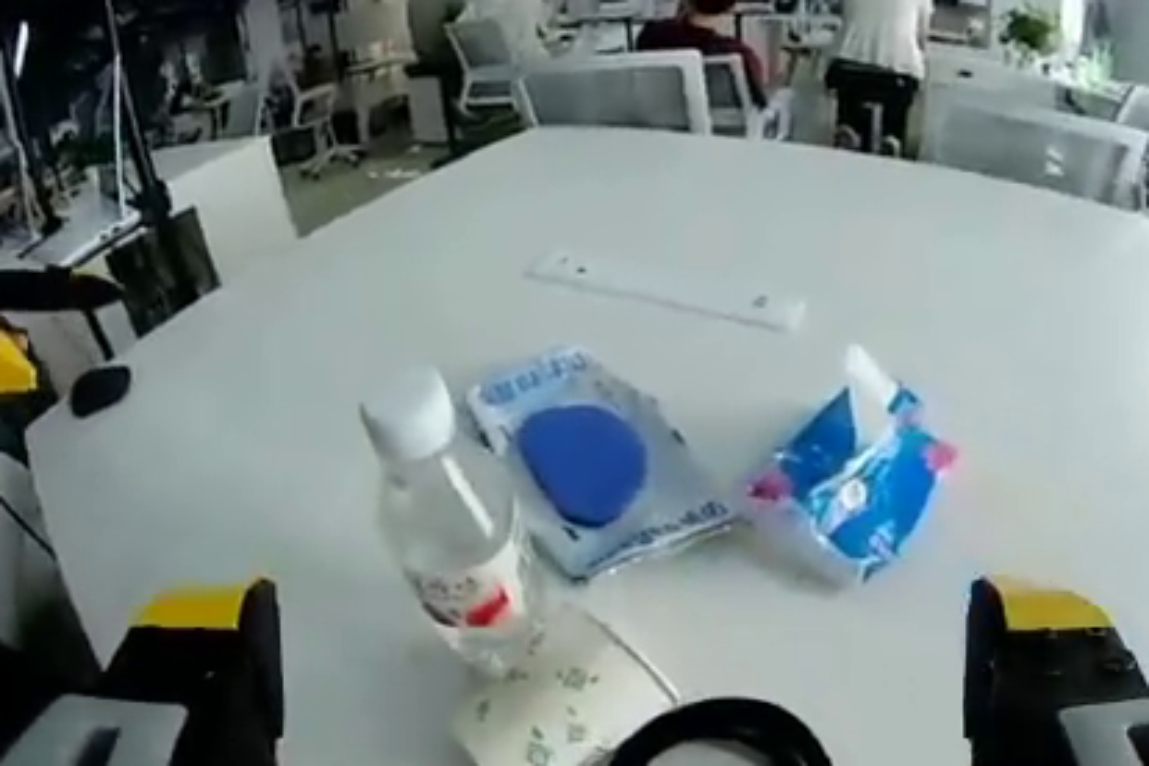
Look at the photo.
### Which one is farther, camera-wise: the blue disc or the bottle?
The blue disc is farther.

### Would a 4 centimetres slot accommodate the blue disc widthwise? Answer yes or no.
no

